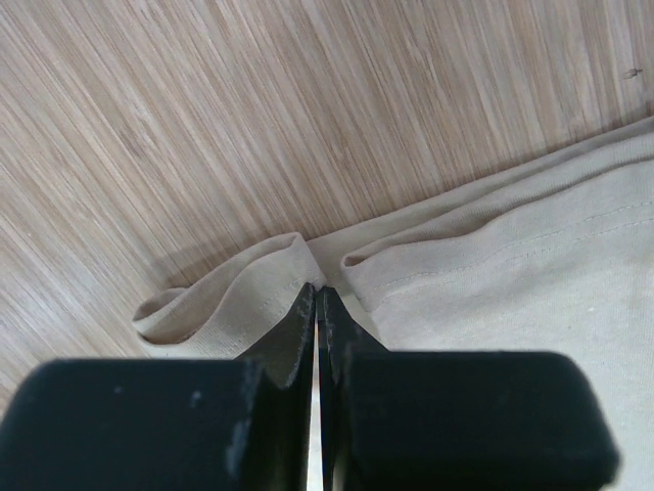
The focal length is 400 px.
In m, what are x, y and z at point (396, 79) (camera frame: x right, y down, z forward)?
(0.021, -0.051, 0.121)

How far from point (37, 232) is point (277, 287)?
0.309 feet

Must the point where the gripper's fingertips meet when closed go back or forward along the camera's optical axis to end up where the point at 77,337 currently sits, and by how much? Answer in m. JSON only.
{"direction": "forward", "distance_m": 0.023}

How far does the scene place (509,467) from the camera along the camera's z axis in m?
0.03

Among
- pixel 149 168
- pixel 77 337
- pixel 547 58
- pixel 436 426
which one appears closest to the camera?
pixel 436 426

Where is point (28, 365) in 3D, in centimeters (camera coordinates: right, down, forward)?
(-13.7, 5.4, 18.1)

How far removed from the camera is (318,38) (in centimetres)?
11.8

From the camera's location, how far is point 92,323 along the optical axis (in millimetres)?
169

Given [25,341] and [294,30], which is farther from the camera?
[25,341]

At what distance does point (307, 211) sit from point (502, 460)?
0.12 m

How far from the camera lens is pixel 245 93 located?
0.411ft

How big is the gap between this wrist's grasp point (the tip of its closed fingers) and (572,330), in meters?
0.10

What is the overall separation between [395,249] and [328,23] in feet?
0.24

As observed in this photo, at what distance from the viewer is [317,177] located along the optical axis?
5.34 inches

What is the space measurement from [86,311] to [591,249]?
0.640 feet

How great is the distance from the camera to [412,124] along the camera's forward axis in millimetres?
126

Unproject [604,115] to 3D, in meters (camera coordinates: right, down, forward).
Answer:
(0.085, -0.041, 0.122)

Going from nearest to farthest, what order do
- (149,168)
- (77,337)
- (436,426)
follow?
(436,426) → (149,168) → (77,337)

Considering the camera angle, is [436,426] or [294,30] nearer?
[436,426]

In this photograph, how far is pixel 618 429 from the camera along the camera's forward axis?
0.17 metres

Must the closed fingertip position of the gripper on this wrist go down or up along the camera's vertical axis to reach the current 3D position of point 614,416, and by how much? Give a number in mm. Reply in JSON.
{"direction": "down", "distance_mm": 55}

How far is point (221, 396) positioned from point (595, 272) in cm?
14.8

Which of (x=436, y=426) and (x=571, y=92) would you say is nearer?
(x=436, y=426)

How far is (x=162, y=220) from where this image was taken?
146 millimetres

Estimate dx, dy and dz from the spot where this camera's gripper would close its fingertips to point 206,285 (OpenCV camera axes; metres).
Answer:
(-0.042, -0.004, 0.002)

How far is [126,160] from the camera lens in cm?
13.7

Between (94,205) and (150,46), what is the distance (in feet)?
0.20
